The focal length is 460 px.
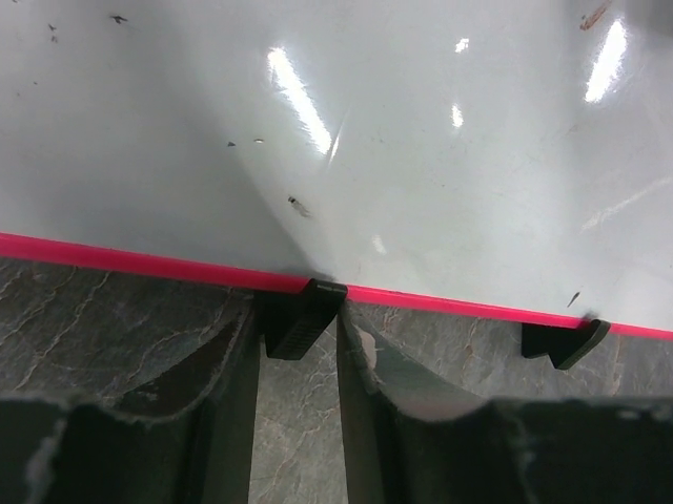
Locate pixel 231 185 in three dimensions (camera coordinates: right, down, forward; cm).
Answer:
(-2.7, -1.7, 11.6)

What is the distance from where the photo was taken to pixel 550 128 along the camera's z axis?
15.0 centimetres

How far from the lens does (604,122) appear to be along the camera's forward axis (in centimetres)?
15.9

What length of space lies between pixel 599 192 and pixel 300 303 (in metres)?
0.12

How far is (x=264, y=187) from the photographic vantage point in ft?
0.39

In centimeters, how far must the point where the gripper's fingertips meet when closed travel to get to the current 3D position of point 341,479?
7.2

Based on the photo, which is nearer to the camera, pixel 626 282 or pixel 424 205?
pixel 424 205

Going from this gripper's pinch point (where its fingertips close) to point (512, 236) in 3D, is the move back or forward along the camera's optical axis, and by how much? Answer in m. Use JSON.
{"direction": "forward", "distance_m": 0.023}

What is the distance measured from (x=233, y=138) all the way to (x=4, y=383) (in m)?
0.09

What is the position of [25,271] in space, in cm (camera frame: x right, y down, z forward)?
(-8.6, 0.5, 11.9)

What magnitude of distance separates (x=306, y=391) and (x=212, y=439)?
0.11 m

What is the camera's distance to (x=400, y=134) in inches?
5.07

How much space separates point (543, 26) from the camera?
12.9 centimetres

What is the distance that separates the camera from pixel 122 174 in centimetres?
10.4

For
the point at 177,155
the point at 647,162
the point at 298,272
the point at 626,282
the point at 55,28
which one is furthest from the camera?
the point at 626,282

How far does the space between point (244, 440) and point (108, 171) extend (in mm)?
68

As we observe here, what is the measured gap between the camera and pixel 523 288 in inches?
7.53

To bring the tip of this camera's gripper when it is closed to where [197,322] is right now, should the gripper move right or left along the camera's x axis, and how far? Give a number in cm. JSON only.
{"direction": "left", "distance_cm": 3.3}

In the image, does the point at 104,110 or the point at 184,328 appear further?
the point at 184,328

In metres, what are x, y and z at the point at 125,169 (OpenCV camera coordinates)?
(-0.050, -0.019, 0.103)

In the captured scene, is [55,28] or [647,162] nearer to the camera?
[55,28]

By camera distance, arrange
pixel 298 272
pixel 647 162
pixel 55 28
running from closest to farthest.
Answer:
1. pixel 55 28
2. pixel 298 272
3. pixel 647 162

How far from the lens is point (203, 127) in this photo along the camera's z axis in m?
0.11

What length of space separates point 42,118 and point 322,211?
0.07 metres

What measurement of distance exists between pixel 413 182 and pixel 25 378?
123mm

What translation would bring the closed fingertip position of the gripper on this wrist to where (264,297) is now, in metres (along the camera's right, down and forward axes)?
(-0.012, -0.003, 0.007)

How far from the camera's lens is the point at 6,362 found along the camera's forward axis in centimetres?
11.4
